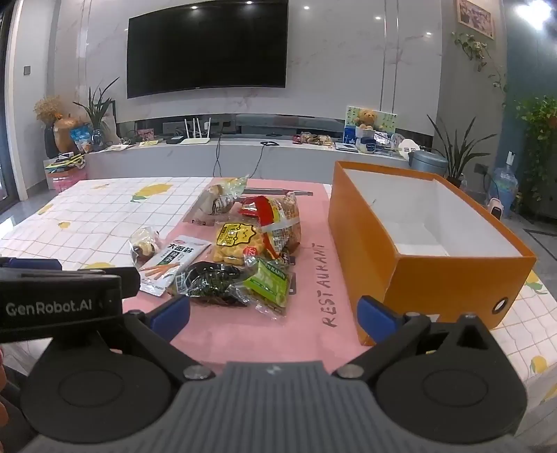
Depth comparison between the point at (378,91) and the point at (400,194): which is farther?
The point at (378,91)
At what distance from the camera does the point at (165,282) appear? Round it.
1 foot
Find the distance between the point at (311,59) and the camera. Round it.
5 feet
Give me the direct distance from the point at (311,59) to the point at (382,29). Round it.
2 feet
